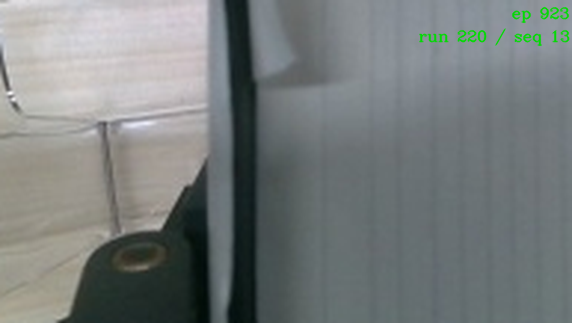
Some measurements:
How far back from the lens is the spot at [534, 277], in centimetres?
Roughly 6.2 cm.
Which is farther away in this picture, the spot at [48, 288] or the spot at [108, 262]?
The spot at [48, 288] is more distant.
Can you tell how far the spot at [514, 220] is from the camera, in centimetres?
6.1 cm.
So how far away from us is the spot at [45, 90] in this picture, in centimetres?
About 26.5 cm from the camera.
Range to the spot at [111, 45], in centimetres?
Around 26.2 cm.
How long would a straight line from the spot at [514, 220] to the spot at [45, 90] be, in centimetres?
About 23.7 cm.
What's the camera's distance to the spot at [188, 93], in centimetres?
I'd estimate 26.3 cm.
